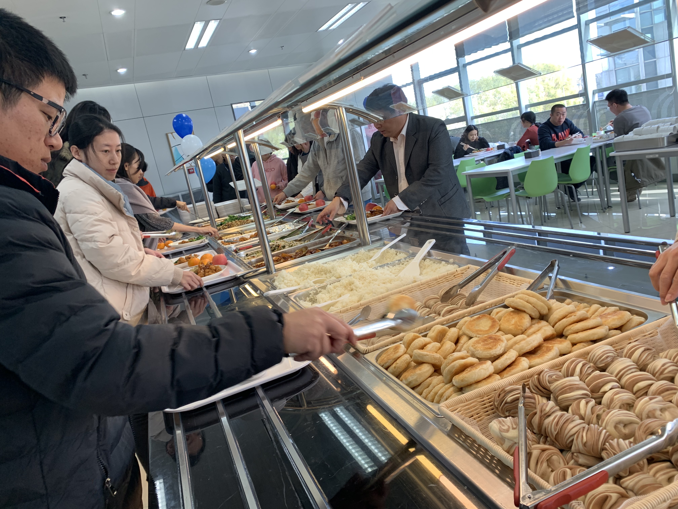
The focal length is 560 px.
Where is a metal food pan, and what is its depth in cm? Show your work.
Location: (308, 245)
Edge pixels: (242, 261), (358, 239)
Apparent size = √((358 - 242)² + (261 - 239)²) = 118 px
Actual size ≈ 48.3 cm
Distance from the camera = focal length · actual size / apparent size = 560 · 48.3 / 118 = 229.2 cm
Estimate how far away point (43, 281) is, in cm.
86.6
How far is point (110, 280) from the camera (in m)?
1.820
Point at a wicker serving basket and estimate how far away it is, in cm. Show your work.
Location: (433, 288)
Edge pixels: (345, 321), (531, 280)
Apparent size = √((531 - 345)² + (321 - 280)²) = 190 px
Actual size ≈ 49.4 cm
Distance from the camera = focal length · actual size / apparent size = 560 · 49.4 / 190 = 145.6 cm
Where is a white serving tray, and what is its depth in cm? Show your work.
Location: (248, 383)
Edge pixels: (165, 411), (309, 361)
Apparent size = √((309 - 165)² + (411 - 361)²) = 152 px
Actual size ≈ 33.7 cm
Distance from the camera = focal length · actual size / apparent size = 560 · 33.7 / 152 = 124.2 cm
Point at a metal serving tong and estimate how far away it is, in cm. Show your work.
Location: (476, 274)
Edge pixels: (443, 303), (514, 250)
Apparent size = √((514 - 443)² + (303 - 250)²) = 89 px
Actual size ≈ 22.4 cm
Distance from the camera = focal length · actual size / apparent size = 560 · 22.4 / 89 = 140.9 cm
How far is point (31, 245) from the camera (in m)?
0.883
